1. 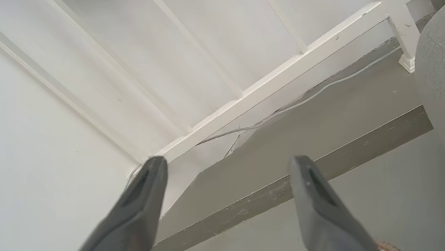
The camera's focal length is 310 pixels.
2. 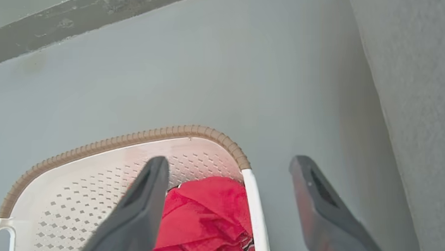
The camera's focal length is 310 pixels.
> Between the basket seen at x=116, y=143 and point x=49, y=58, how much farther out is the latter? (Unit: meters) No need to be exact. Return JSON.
{"answer_m": 0.33}
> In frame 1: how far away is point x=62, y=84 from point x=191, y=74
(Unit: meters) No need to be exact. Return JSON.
{"answer_m": 0.40}
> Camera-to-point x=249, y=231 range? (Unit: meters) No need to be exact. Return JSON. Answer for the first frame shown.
{"answer_m": 0.81}
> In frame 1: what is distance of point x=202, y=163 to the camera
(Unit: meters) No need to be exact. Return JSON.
{"answer_m": 1.10}
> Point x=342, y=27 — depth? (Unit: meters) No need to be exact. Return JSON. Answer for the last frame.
{"answer_m": 0.45}
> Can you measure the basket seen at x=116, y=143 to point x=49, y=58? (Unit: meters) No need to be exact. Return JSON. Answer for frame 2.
{"answer_m": 0.44}
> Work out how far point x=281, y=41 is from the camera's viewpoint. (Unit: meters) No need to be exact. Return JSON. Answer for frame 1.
{"answer_m": 0.98}
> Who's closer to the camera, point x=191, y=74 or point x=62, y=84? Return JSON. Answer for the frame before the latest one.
{"answer": "point x=62, y=84"}
